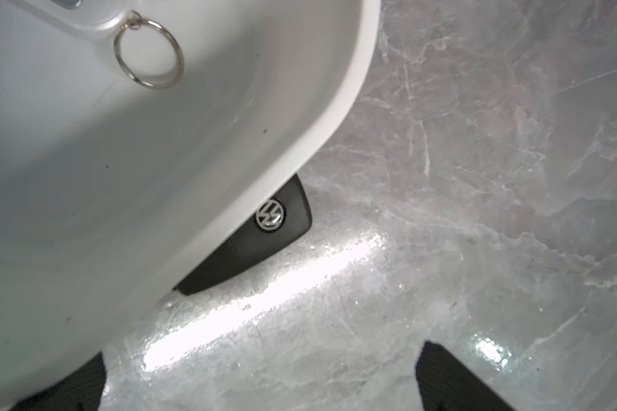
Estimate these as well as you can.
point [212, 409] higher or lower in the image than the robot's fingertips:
lower
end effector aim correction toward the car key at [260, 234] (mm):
3 left, then 7 up
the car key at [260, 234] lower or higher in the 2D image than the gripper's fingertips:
higher
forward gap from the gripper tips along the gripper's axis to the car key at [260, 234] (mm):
47
